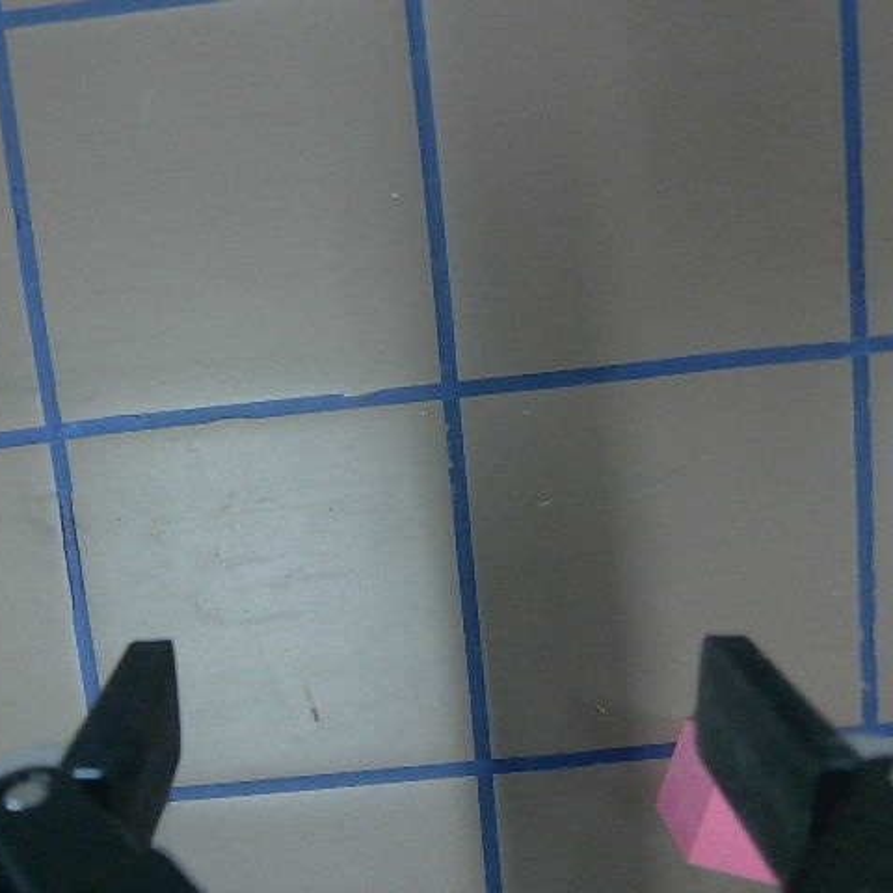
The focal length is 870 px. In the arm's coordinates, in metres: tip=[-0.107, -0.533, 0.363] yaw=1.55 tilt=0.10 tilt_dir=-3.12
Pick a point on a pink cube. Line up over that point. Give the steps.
Pink cube: pixel (713, 838)
Going straight down, the gripper lands at: (411, 444)
Offset right in the picture: about 0.164 m
Offset up in the picture: about -0.218 m
Picture right, in the arm's axes = (cos(yaw), sin(yaw)) = (cos(1.55), sin(1.55)) = (0.021, 1.000)
Picture up, in the arm's axes = (-sin(yaw), cos(yaw)) = (-1.000, 0.021)
Move = offset right * picture right + offset up * picture up = 0.164 * (0.021, 1.000) + (-0.218) * (-1.000, 0.021) = (0.221, 0.159) m
Target = tip + move = (-0.107, -0.533) + (0.221, 0.159) = (0.114, -0.374) m
Length of the move = sqrt(0.221^2 + 0.159^2) = 0.272 m
Lined up before moving (within 0.02 m)? 0.272 >= 0.02, so no
